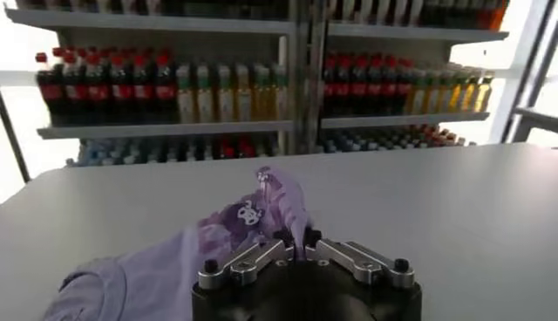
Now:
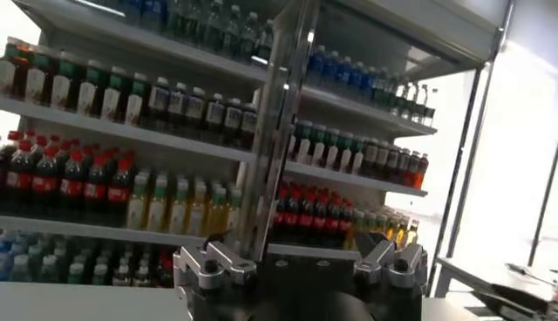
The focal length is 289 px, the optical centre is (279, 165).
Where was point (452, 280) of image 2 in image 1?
[534, 129]
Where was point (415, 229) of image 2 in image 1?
[489, 81]
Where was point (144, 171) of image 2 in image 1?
[183, 64]
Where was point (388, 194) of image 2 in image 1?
[455, 47]
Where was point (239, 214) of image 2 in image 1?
[287, 93]
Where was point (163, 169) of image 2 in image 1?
[202, 59]
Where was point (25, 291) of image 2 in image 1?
[109, 172]
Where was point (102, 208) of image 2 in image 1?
[155, 108]
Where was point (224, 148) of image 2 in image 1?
[258, 22]
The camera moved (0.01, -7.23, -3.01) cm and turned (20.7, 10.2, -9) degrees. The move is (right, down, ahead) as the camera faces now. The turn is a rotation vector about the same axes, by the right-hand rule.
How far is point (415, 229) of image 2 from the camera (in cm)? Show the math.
Same point in image 1: (489, 81)
Lens distortion: small
With the camera's turn undone = (489, 81) rotated by (-20.7, -10.2, 9) degrees = (417, 216)
Parallax in y = 216 - 229 = -13 px
Pixels from centre = 216 - 165 = 51 px
Depth = (focal length × move down - pixels from centre × move ahead) / parallax = (289 × (-7.23) - 51 × (-3.01)) / (-13) = (-2089.47 - (-153.51)) / (-13) = -1935.96 / (-13) = 148.9 cm
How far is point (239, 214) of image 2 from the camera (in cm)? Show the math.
Same point in image 1: (287, 93)
Lens distortion: small
With the camera's turn undone = (287, 93) rotated by (-20.7, -10.2, 9) degrees = (238, 197)
Parallax in y = 197 - 214 = -17 px
Pixels from centre = 197 - 165 = 32 px
Depth = (focal length × move down - pixels from centre × move ahead) / parallax = (289 × (-7.23) - 32 × (-3.01)) / (-17) = (-2089.47 - (-96.32)) / (-17) = -1993.15 / (-17) = 117.2 cm
